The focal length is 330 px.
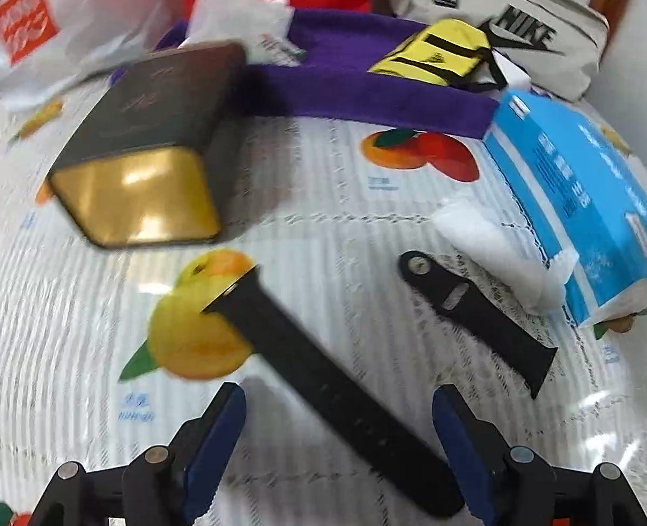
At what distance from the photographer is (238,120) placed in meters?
0.179

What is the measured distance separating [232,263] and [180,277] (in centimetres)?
2.7

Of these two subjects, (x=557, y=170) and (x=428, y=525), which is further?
(x=557, y=170)

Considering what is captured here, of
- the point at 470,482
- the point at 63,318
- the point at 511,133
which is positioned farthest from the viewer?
the point at 511,133

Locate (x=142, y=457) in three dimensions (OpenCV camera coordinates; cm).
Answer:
(-4.8, 4.8, 6.5)

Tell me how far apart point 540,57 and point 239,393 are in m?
0.503

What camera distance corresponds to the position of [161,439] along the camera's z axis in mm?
104

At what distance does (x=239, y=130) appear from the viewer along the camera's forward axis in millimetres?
185

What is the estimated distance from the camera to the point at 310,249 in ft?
0.522

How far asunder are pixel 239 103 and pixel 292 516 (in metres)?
0.205

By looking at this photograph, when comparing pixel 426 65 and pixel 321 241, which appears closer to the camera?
pixel 321 241

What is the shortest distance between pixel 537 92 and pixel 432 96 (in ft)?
0.900

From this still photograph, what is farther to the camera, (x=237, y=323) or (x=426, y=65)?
(x=426, y=65)

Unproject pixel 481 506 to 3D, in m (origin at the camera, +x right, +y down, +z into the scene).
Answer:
(0.038, 0.058, 0.057)

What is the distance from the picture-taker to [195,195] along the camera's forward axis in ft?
0.422

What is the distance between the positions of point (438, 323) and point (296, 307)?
0.064m

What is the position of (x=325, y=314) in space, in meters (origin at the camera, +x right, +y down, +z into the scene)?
(0.001, 0.022, 0.140)

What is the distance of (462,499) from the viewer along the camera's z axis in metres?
0.096

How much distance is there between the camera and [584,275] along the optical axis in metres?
0.136

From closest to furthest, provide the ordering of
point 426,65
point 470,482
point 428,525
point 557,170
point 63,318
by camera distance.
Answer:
point 470,482, point 428,525, point 63,318, point 557,170, point 426,65

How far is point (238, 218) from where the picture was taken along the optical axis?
16.7 cm

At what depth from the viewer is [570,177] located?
0.140 m

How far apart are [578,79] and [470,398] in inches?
19.70
